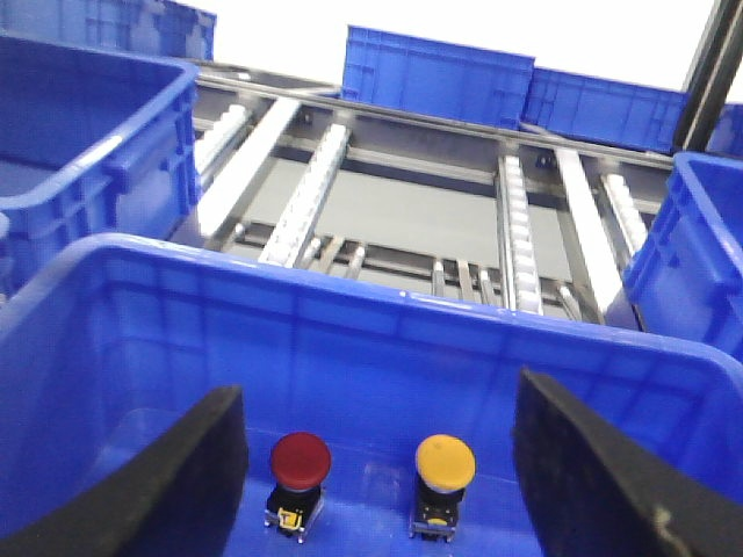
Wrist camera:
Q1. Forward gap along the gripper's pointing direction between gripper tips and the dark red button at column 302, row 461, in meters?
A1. Around 0.198 m forward.

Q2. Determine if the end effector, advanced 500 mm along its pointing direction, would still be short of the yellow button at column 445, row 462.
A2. no

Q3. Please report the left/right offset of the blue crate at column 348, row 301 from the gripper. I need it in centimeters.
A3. Estimate: 1.7 cm left.

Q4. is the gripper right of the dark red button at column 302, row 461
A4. yes

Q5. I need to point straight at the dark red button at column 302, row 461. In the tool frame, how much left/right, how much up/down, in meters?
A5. It's 0.046 m left and 0.173 m down.

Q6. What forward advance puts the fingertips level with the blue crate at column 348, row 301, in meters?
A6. Close to 0.239 m.

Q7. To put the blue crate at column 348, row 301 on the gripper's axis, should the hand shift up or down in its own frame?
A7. Move the gripper down.

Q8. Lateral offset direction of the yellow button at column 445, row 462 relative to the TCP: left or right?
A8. Should be right.

